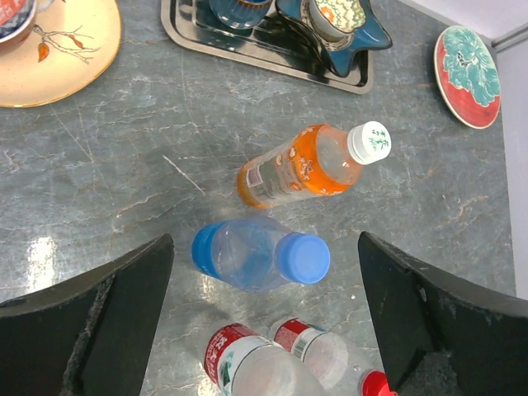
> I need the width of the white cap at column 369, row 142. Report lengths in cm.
3.2 centimeters
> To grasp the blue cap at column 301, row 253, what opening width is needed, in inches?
1.4 inches
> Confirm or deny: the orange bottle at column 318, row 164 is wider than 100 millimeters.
No
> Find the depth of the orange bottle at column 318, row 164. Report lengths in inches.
10.6 inches
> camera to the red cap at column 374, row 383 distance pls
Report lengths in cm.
28.3 centimeters
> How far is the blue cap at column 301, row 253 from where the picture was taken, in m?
0.201 meters
